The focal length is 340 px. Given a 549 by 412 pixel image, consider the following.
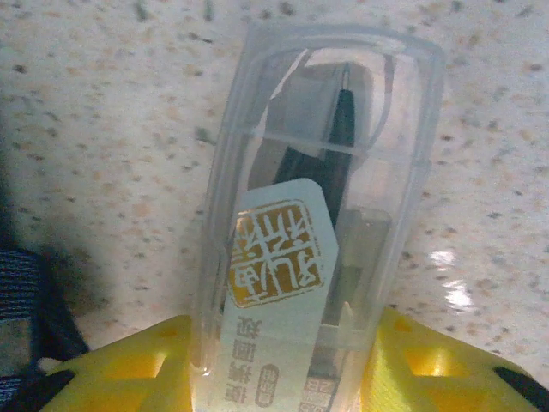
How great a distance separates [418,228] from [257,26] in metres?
0.06

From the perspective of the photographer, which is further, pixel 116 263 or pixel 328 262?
pixel 116 263

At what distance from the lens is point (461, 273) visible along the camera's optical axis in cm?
9.0

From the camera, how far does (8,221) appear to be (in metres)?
0.10

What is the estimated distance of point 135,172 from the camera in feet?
0.29

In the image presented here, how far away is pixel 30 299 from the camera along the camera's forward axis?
0.298ft

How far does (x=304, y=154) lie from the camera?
3.03 inches

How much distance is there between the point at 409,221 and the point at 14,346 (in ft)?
0.36

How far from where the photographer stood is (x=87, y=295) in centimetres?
10.0

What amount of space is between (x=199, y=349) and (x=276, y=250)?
1.05 inches

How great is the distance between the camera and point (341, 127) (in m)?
0.08

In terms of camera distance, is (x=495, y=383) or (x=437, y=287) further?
(x=437, y=287)

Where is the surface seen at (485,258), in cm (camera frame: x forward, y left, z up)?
(8.8, -5.6, -1.3)

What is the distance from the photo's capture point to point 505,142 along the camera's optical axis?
8.0cm

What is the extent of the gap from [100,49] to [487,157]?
0.319 ft

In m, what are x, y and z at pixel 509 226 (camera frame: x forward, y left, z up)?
(0.085, -0.060, -0.004)
